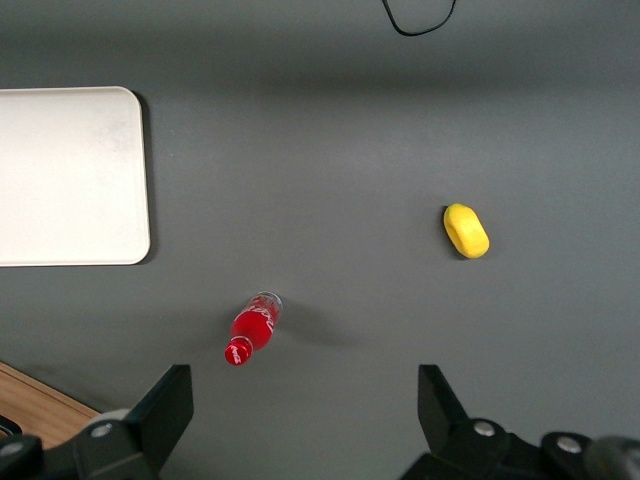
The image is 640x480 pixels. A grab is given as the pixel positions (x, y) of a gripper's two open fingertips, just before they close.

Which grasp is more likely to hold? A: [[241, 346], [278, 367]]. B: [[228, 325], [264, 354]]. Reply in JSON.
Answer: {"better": "B", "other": "finger_hits_object"}

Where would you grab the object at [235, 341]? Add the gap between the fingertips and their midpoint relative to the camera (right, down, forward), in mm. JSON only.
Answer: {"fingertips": [[225, 333], [261, 354]], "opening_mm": 49, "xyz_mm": [-96, 122, 453]}

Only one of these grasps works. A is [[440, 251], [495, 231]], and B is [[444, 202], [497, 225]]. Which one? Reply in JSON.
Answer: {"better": "A", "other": "slips"}

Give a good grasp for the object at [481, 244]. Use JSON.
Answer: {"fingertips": [[436, 220], [491, 240]]}

